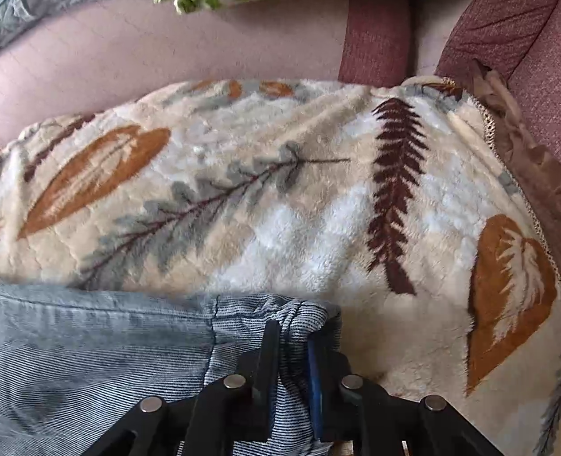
how far away is the spot at pixel (303, 191) from the camera in this shot
a: 18.0 cm
b: 11.8 cm
a
Which object has the greater depth, the pants at (62, 344) or the spot at pixel (311, 161)?
a: the pants at (62, 344)
b: the spot at pixel (311, 161)
b
How far into the scene is the spot at pixel (130, 54), counting from the camera?
a: 25.1 cm
b: 16.5 cm
a
Estimate depth: the spot at pixel (235, 59).
a: 14.9 cm
b: 27.8 cm
c: 51.9 cm
b
